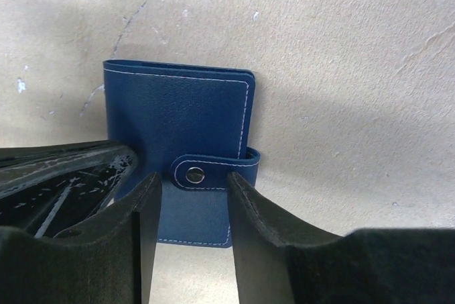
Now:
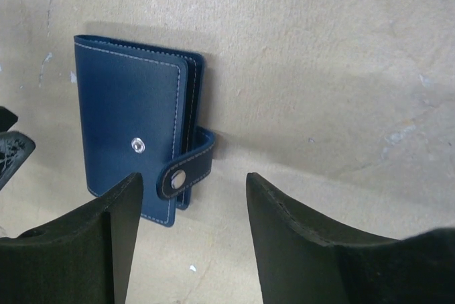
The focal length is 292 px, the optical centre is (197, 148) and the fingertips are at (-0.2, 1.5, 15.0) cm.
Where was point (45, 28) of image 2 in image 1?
[110, 53]
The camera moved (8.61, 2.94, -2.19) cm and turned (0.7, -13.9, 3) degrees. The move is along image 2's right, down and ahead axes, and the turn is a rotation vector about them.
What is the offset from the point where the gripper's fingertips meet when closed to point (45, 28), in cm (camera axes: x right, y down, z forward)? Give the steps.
In image 1: (110, 53)
Lens distortion: small
Without the rotation = (110, 53) rotated by (-0.7, 13.9, -3) degrees = (179, 64)
Parallax in x = 179 - 45 = 134 px
Pixels from centre = 179 - 197 = -18 px
Depth = (focal length * move right - pixels from centre * move ahead) / parallax = (292 * 8.61 - (-18) * (-2.19)) / 134 = (2514.12 - 39.42) / 134 = 2474.7 / 134 = 18.5 cm
Right of the camera ≈ -9.8 cm
Down from the camera ≈ -7.7 cm
Offset = (right, down, depth) - fingertips = (-9.8, -7.7, 18.5) - (-0.2, 1.5, 15.0) = (-9.6, -9.2, 3.5) cm
Is that point where the fingertips would close? no
